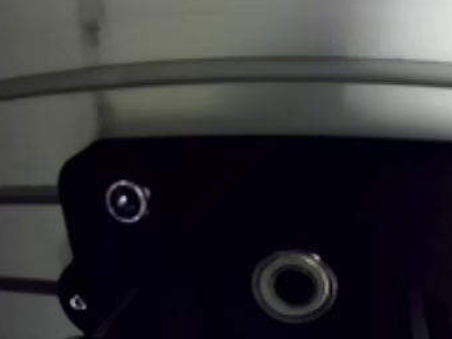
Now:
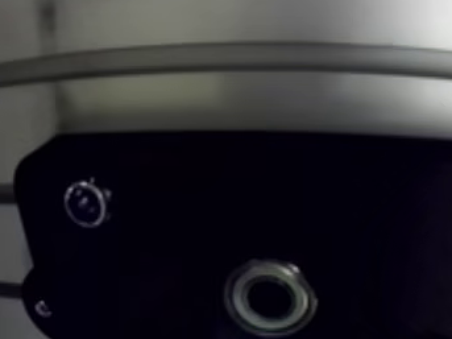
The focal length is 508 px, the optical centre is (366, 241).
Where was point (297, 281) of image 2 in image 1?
[319, 270]
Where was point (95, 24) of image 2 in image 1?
[135, 40]
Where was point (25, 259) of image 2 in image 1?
[64, 255]
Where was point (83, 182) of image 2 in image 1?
[124, 181]
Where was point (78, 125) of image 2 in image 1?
[118, 130]
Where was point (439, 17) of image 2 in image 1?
[441, 34]
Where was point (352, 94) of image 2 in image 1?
[366, 102]
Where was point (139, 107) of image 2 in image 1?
[174, 114]
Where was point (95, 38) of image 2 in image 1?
[135, 53]
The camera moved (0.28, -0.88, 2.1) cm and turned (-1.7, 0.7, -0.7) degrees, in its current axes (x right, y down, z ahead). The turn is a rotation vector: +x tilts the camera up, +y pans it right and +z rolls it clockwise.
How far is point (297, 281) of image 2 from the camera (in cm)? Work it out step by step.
Match in image 1: (319, 270)
Lens distortion: small
With the camera's turn undone = (319, 270) rotated by (1.7, -0.7, 0.7) degrees = (313, 254)
Parallax in y = 254 - 281 = -27 px
Pixels from centre = 254 - 241 = 13 px
Depth = (focal length * move down - pixels from centre * move ahead) / parallax = (508 * (-0.88) - 13 * 2.1) / (-27) = (-447.04 - 27.3) / (-27) = -474.34 / (-27) = 17.6 cm
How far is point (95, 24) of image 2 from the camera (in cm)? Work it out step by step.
Match in image 1: (135, 40)
Lens distortion: too large to triangulate
Depth: about 14.0 cm
